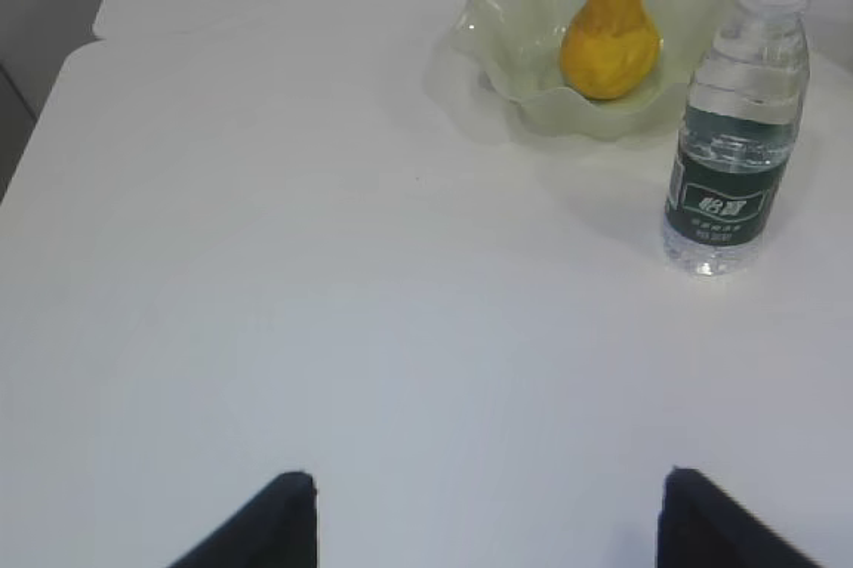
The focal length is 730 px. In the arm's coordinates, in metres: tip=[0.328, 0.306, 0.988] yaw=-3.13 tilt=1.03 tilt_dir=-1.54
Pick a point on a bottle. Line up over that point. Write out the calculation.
Bottle: at (751, 77)
Going straight down, the gripper lands: below the picture
Error right in the picture ≈ 0.127 m
Error up in the picture ≈ 0.269 m
Picture right, in the arm's axes = (cos(yaw), sin(yaw)) = (cos(-3.13), sin(-3.13)) = (-1.000, -0.012)
Picture up, in the arm's axes = (-sin(yaw), cos(yaw)) = (0.012, -1.000)
Move = error right * picture right + error up * picture up = 0.127 * (-1.000, -0.012) + 0.269 * (0.012, -1.000) = (-0.124, -0.271) m
Target = tip + move = (0.328, 0.306) + (-0.124, -0.271) = (0.204, 0.035) m
Length of the move = sqrt((-0.124)^2 + (-0.271)^2) = 0.298 m
Already lined up (within 0.02 m)? 0.298 >= 0.02, so no
